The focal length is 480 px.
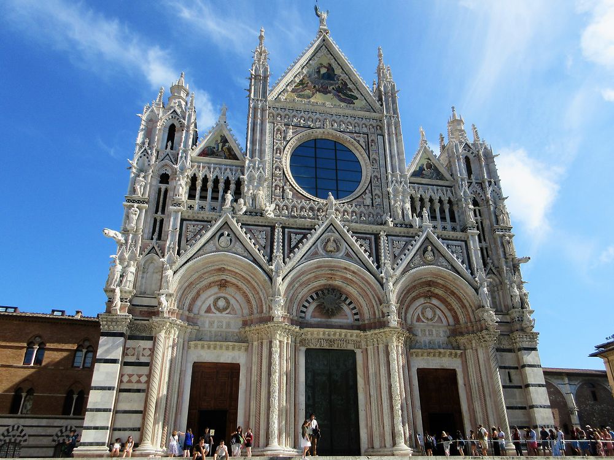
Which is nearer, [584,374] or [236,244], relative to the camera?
[236,244]

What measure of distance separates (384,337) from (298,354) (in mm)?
3355

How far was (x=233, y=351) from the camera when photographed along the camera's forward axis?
17.9 metres

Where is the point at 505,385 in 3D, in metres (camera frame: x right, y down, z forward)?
(7.80, 6.13, 18.73)

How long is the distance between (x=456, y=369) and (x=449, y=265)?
170 inches

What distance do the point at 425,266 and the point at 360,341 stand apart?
171 inches

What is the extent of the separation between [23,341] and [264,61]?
63.6 feet

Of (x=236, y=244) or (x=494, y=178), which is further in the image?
(x=494, y=178)

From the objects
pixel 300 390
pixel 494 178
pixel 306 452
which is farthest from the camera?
pixel 494 178

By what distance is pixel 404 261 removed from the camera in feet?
65.8

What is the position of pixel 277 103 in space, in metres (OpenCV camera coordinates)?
(-1.49, -6.31, 23.77)

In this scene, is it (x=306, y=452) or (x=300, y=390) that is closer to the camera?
(x=306, y=452)

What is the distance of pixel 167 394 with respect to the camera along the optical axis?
1628 centimetres

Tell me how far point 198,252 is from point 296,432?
769 cm

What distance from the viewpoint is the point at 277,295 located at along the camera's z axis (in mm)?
18156

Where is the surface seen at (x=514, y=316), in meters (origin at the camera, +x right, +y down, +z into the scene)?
(8.61, 3.61, 19.75)

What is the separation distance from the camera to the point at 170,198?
19938mm

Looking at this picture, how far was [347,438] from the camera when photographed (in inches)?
686

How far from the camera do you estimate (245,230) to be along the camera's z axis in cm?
1969

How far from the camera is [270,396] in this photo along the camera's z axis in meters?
16.6

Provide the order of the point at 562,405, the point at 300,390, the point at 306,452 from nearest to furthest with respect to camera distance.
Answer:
the point at 306,452
the point at 300,390
the point at 562,405

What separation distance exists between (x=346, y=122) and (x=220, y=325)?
12130 millimetres

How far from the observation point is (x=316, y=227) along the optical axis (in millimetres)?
20094
